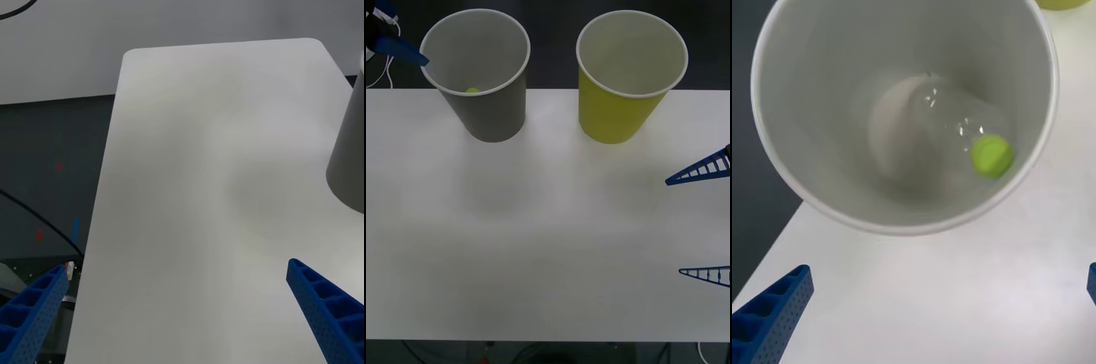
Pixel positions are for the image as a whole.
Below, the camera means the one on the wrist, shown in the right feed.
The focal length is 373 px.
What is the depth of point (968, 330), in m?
0.456
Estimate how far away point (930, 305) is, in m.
0.459
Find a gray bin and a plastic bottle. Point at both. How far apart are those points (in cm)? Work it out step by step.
Gray bin: pixel (831, 8), depth ≈ 27.5 cm
Plastic bottle: pixel (955, 125), depth ≈ 42.8 cm
Difference in the image plane ≈ 11.6 cm
Depth difference = 42.8 - 27.5 = 15.3 cm
Total distance = √(difference in the image plane² + depth difference²) = √(11.6² + 15.3²) = 19.2 cm
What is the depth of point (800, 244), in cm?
46.6
